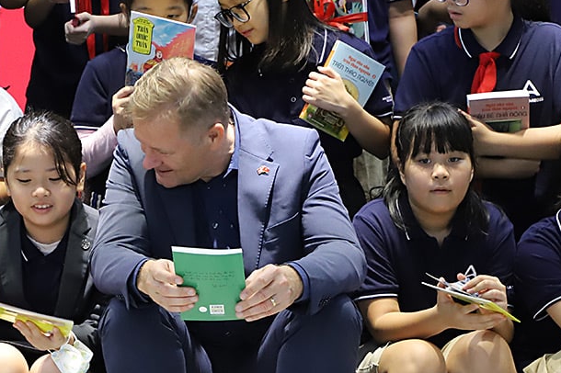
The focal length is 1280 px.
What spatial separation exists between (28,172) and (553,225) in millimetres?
1354

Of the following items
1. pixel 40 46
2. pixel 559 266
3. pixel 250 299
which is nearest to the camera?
pixel 250 299

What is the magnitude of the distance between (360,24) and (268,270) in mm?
1362

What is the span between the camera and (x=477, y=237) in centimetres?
332

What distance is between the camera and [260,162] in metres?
3.14

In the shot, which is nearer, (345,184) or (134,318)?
(134,318)

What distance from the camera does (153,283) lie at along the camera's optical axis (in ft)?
9.17

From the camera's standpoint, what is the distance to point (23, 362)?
3.09m

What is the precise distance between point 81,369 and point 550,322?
50.0 inches

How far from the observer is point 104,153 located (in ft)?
12.2

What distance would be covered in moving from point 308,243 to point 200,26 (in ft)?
4.43

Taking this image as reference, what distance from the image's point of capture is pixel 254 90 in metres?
3.76

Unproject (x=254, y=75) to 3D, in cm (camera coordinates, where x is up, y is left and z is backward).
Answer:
(33, 8, -378)

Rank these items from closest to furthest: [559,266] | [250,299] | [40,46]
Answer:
[250,299]
[559,266]
[40,46]

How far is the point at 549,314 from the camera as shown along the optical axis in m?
3.32

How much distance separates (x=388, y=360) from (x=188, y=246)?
1.89 feet

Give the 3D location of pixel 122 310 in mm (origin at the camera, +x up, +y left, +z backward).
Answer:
(-289, 366, -2948)

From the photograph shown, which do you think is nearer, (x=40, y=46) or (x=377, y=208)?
(x=377, y=208)

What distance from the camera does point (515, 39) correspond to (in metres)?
3.71

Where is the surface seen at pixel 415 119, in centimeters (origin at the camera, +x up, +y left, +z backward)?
(17, -34, -331)

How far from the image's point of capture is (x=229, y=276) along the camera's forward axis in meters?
2.74

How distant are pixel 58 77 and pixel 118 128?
782mm

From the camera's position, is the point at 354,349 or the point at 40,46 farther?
the point at 40,46
